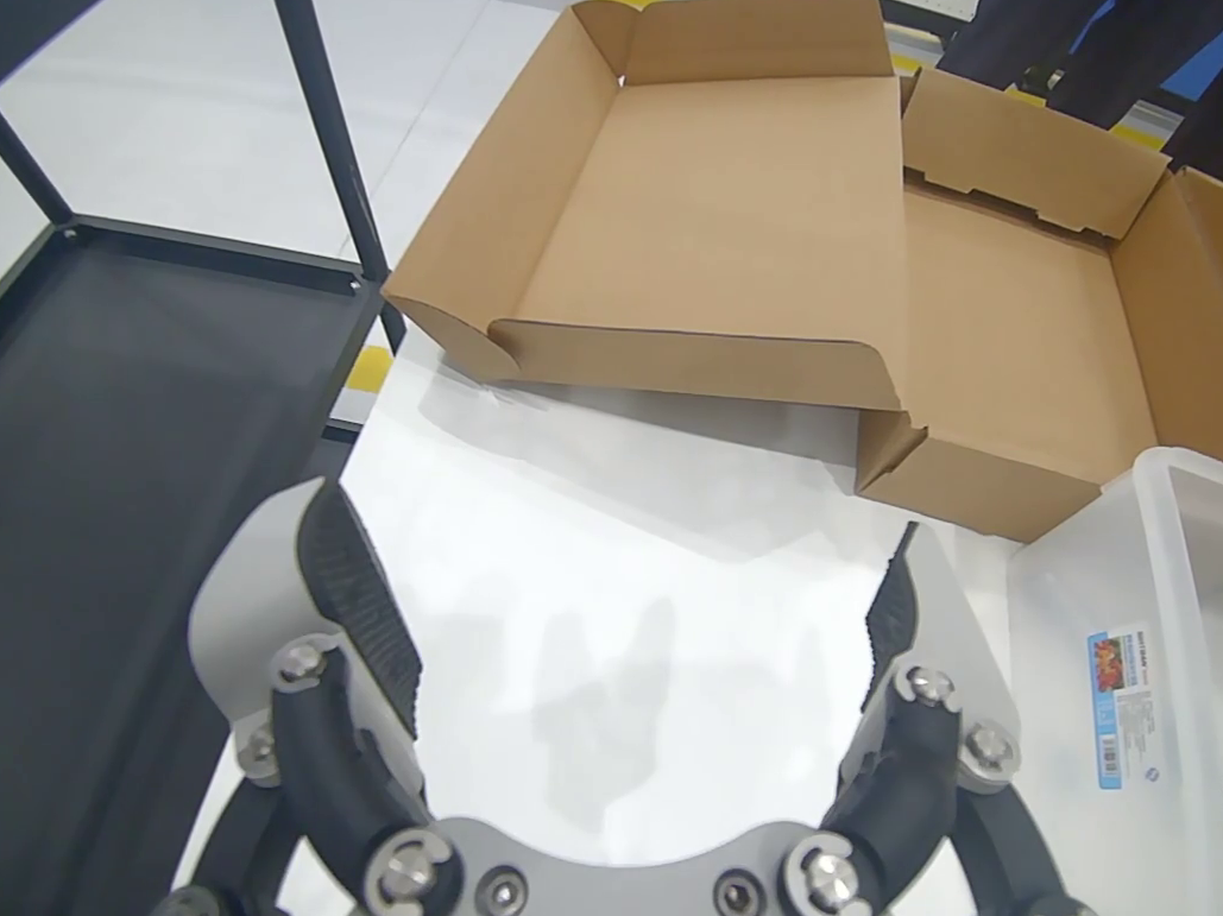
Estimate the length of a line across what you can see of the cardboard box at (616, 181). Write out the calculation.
Real size ≈ 24.6 cm
Opposite edges: (458, 170), (902, 202)
Apparent size = √((902 - 458)² + (202 - 170)²) = 445 px
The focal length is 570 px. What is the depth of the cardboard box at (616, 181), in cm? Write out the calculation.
Depth = focal length × real size / apparent size = 570 × 24.6 / 445 = 31.5 cm
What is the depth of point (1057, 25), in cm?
67.9
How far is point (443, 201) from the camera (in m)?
0.29
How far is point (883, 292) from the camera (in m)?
0.28
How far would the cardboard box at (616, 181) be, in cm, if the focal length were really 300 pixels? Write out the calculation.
Depth = focal length × real size / apparent size = 300 × 24.6 / 445 = 16.6 cm
